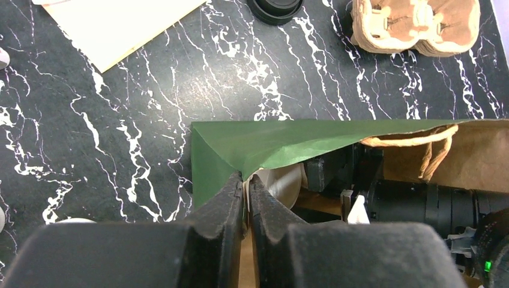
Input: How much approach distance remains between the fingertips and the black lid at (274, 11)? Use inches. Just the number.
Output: 12
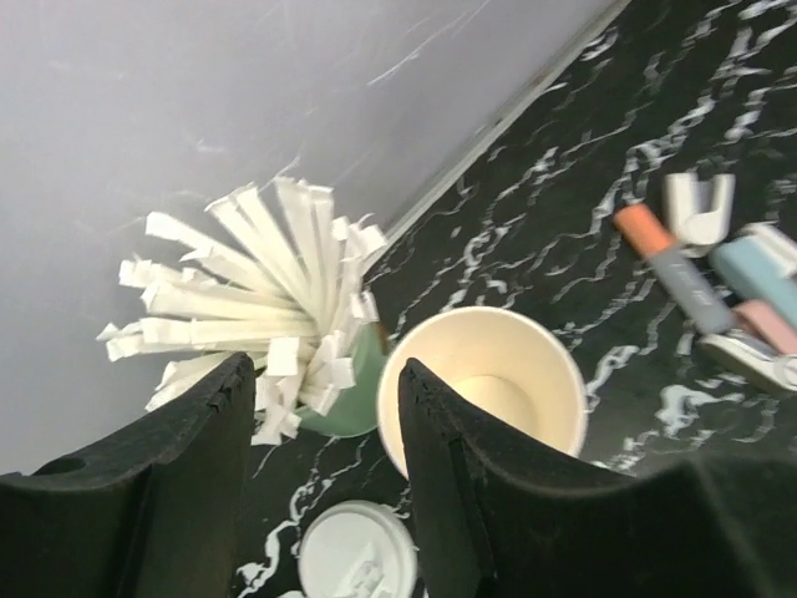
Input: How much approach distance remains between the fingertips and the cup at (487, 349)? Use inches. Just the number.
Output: 3
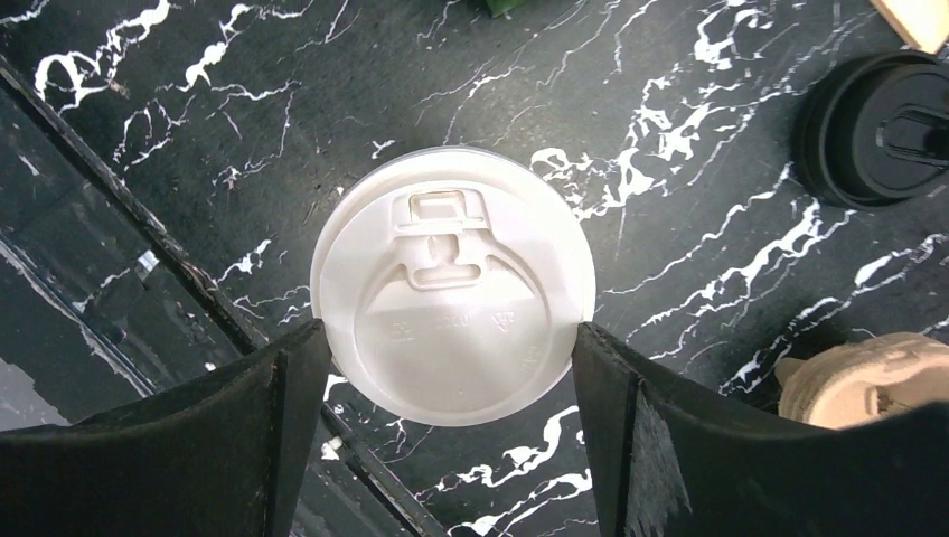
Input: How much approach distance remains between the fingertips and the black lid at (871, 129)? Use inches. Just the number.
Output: 6
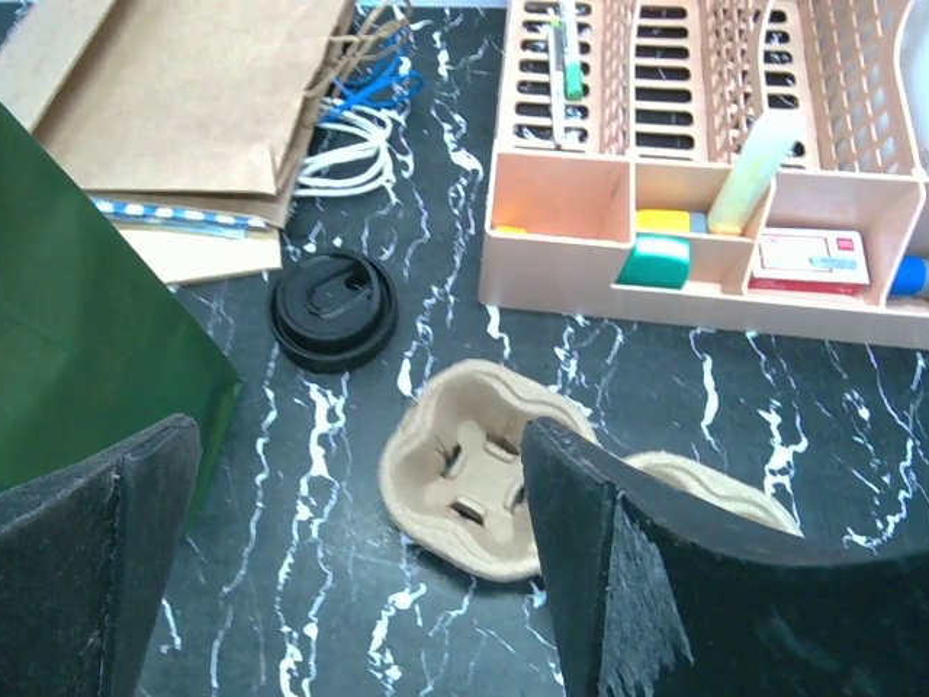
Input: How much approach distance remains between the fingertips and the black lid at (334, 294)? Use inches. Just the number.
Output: 9
